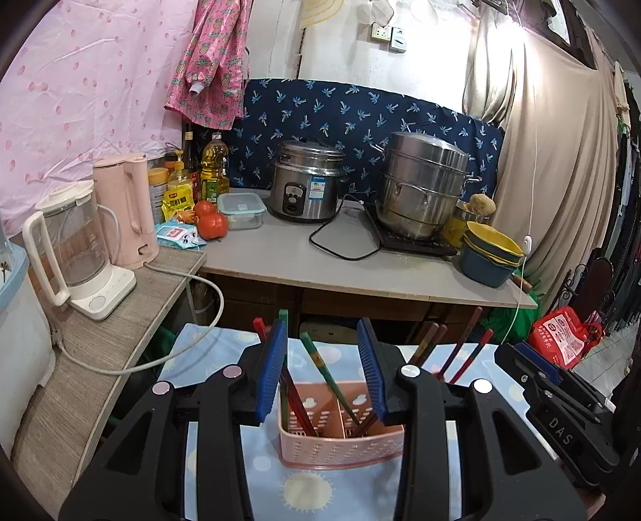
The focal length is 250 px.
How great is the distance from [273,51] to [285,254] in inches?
37.28

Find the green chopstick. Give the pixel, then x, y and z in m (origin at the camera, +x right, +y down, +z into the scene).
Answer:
(329,377), at (0.008, 0.110, 0.214)

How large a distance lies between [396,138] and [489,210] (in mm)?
467

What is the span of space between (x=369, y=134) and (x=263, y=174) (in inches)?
19.69

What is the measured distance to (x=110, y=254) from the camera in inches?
15.12

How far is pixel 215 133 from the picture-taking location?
72.3 centimetres

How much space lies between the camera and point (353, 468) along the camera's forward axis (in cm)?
24.5

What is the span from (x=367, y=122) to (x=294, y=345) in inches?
34.63

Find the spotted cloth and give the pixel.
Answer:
(264, 485)

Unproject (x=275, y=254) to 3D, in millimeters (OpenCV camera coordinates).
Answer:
(-120, -16, 636)

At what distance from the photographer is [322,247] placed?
2.252 ft

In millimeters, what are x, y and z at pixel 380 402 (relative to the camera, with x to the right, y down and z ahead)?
(20, 47, 71)

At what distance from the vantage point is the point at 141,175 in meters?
0.343

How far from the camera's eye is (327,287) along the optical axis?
0.565 m

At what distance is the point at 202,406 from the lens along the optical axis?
5.9 centimetres

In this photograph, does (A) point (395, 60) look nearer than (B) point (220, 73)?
No

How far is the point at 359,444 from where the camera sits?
7.23 inches

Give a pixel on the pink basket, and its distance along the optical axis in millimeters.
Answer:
(341, 445), 183 millimeters

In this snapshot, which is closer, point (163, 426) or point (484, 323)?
point (163, 426)

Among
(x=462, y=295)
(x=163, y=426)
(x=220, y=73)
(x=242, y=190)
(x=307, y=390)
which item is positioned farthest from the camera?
(x=242, y=190)
